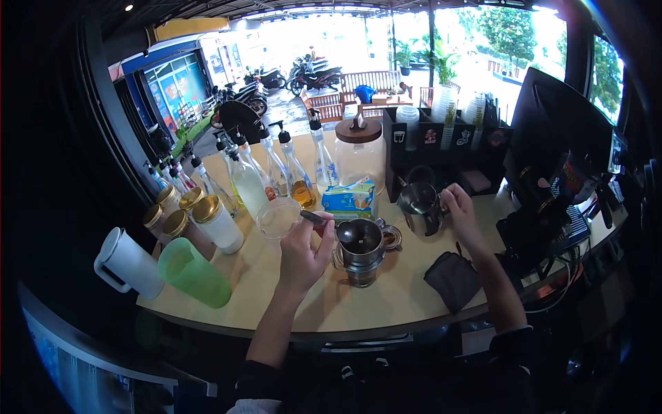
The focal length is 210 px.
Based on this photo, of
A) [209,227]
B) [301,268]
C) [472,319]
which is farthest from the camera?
[472,319]

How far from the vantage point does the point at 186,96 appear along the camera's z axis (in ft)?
18.056

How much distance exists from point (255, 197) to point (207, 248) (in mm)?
249

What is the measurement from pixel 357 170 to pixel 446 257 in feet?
1.373

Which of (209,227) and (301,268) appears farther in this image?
(209,227)

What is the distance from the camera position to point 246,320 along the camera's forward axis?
45.9 cm

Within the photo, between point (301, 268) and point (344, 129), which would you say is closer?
point (301, 268)

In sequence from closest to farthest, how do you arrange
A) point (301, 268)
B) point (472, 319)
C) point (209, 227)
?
point (301, 268) < point (209, 227) < point (472, 319)

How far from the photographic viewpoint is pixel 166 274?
0.346m

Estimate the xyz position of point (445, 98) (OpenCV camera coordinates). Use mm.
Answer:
(289, -303, 441)

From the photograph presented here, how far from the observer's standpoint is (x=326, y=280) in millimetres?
490

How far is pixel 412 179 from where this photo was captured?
24.00 inches

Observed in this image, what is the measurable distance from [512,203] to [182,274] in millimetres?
949

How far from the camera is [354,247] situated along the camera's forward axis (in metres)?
0.389

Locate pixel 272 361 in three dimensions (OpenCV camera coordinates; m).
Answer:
(-0.107, 0.252, 0.284)

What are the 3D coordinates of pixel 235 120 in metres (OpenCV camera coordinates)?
(-0.596, -0.552, 1.073)

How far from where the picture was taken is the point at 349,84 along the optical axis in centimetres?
444.8

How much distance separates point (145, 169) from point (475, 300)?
1.119 meters

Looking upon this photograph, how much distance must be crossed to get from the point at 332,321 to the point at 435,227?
299 millimetres

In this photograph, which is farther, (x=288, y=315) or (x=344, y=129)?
(x=344, y=129)

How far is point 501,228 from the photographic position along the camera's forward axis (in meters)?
0.490

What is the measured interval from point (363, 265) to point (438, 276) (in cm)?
20.8

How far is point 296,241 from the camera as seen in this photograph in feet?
0.863
